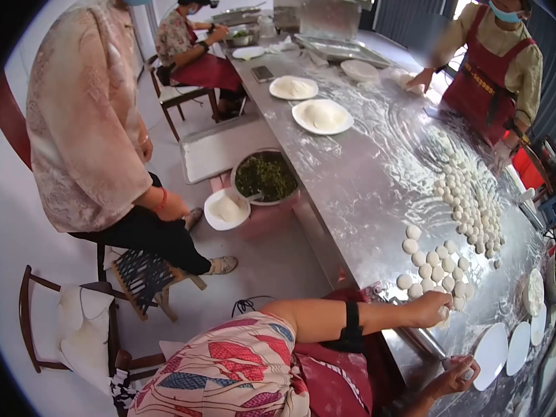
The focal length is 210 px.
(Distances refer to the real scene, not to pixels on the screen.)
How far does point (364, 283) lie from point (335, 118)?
19.04 inches

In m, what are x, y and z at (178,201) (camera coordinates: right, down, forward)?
(-0.238, -0.017, 0.467)

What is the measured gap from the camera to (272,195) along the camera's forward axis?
82.0 cm

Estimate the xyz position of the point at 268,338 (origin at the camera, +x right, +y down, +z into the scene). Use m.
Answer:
(-0.013, 0.139, 0.197)

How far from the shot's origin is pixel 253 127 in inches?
40.84

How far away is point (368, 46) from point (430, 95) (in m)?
2.762

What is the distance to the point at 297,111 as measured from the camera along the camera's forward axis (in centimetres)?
61.8

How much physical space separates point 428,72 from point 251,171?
2.972 feet

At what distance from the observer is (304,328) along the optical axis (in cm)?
29.3

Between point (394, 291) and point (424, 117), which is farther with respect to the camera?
point (424, 117)

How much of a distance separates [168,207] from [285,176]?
0.477 meters

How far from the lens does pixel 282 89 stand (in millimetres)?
674

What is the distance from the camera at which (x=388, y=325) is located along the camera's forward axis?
0.278 meters

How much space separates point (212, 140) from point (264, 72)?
1.367 ft

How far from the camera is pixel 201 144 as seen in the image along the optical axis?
3.211 feet

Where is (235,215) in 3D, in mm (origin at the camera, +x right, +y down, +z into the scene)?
(-161, 27, 789)

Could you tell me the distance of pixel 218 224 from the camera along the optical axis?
78.3 centimetres

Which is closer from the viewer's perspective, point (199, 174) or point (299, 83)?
point (299, 83)

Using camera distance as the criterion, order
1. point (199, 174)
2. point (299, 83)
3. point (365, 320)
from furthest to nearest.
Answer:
point (199, 174), point (299, 83), point (365, 320)

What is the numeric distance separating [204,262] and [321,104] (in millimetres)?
802

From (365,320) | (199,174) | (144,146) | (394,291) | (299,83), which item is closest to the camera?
(365,320)

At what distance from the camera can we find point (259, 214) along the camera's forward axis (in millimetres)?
834

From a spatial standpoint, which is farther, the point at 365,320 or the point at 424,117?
the point at 424,117
